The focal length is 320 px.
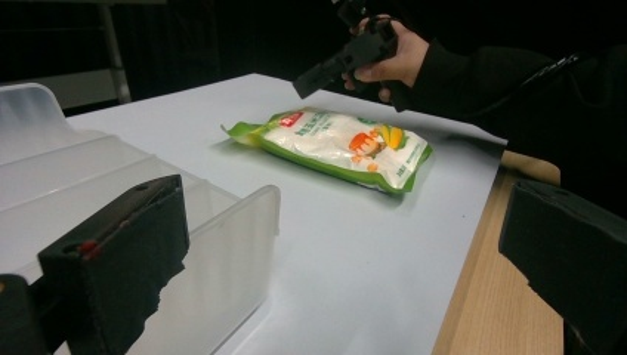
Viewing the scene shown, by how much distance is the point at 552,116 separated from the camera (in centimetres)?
34.0

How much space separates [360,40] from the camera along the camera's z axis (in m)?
0.365

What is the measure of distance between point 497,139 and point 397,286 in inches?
13.53

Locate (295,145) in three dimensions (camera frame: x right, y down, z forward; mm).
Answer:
(-20, -35, 346)

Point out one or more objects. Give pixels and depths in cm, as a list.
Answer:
- bag (340, 145): 34.6 cm

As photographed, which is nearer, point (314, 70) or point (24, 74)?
point (314, 70)

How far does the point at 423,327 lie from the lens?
7.54 inches

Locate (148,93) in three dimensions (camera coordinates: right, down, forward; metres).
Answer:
(-1.155, -0.588, 2.235)

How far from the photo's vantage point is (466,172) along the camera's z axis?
1.205ft

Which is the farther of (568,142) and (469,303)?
(568,142)

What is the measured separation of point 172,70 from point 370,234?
7.338ft

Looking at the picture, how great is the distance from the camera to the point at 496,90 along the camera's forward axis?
357 mm

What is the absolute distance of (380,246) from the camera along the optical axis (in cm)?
25.2

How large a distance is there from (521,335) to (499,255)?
0.261ft

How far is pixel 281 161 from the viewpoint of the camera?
36.2 cm

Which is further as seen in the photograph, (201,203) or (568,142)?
(568,142)

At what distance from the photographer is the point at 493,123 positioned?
0.378 metres

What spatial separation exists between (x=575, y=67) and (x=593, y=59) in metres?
0.018
